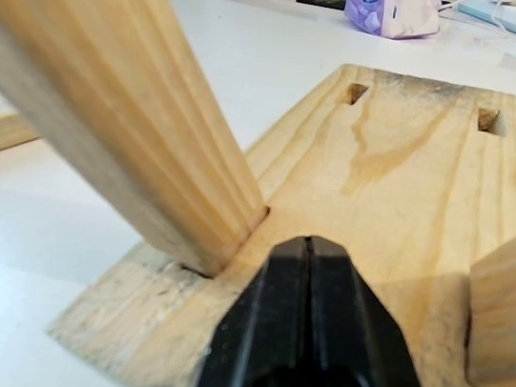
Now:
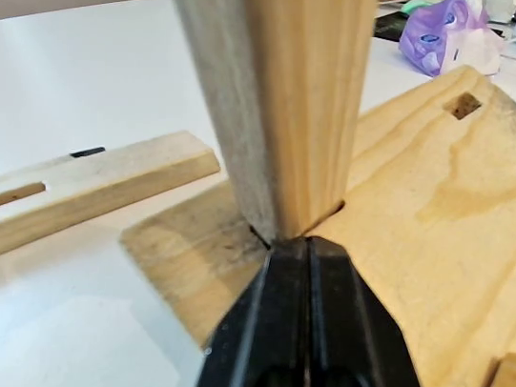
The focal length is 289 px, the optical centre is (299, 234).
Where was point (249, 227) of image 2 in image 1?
moved
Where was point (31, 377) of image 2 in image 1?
out of view
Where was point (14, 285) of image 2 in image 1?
out of view
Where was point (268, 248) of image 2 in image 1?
moved
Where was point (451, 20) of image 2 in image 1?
out of view
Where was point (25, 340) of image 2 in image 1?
out of view
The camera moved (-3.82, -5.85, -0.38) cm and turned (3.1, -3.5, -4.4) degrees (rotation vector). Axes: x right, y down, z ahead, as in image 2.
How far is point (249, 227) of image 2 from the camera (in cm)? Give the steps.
Same point in image 1: it moved, so can't triangulate
Depth by eye ≈ 10.6 cm
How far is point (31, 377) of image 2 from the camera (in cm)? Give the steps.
Same point in image 1: out of view, so can't triangulate
Depth by eye ≈ 11.7 cm
